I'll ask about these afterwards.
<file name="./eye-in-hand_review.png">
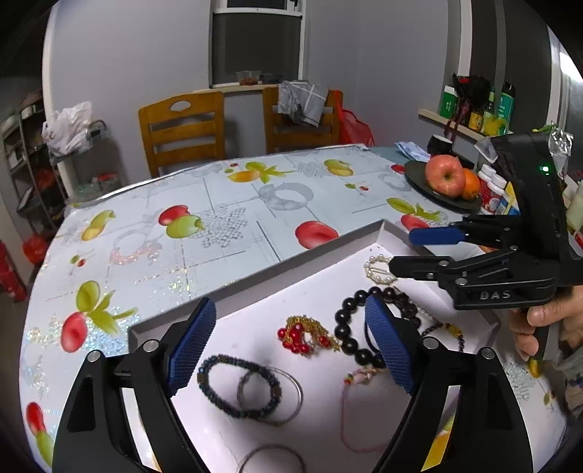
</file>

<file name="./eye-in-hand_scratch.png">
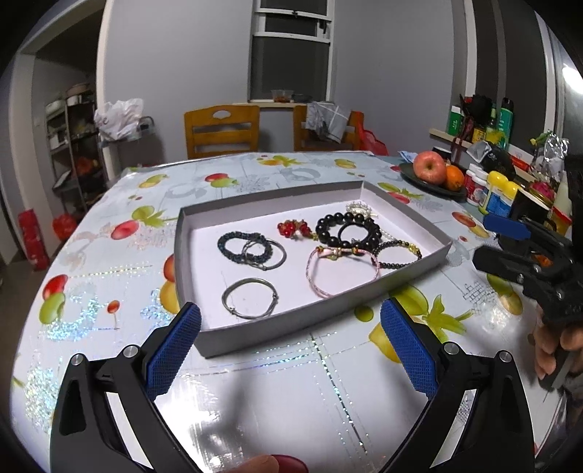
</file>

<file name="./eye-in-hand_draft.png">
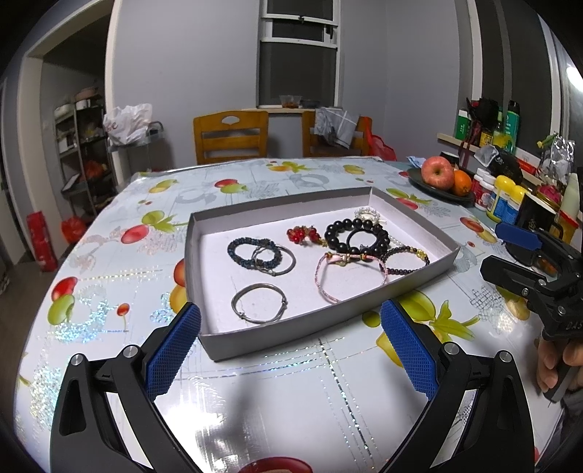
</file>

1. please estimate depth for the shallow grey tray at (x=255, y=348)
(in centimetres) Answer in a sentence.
That's 15.6 cm.
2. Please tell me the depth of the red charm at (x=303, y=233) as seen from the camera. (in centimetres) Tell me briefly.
Looks like 28.4 cm.
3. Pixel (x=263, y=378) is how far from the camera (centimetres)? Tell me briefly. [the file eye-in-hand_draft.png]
Depth: 14.1 cm.
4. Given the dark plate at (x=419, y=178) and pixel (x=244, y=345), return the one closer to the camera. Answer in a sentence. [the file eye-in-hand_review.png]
That would be pixel (x=244, y=345).
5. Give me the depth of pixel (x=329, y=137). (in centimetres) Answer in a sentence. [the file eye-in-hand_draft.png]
Pixel (x=329, y=137) sits about 113.9 cm away.
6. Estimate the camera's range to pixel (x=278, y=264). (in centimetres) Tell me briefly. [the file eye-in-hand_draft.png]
Somewhere near 24.6 cm.
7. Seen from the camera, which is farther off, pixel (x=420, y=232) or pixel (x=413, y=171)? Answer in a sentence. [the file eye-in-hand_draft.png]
Pixel (x=413, y=171) is the farther one.
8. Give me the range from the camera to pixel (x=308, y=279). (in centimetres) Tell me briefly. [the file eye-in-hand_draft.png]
Roughly 22.9 cm from the viewpoint.
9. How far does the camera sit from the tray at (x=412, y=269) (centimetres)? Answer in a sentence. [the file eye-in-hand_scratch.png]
The tray at (x=412, y=269) sits about 19.9 cm away.
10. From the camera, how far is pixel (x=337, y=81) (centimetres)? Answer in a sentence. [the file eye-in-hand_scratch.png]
It's about 116.2 cm away.
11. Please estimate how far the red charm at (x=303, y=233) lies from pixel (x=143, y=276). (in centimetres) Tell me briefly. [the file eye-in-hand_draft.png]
approx 20.6 cm
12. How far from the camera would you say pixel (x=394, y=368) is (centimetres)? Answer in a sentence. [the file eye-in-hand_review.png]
I'd say 7.3 cm.
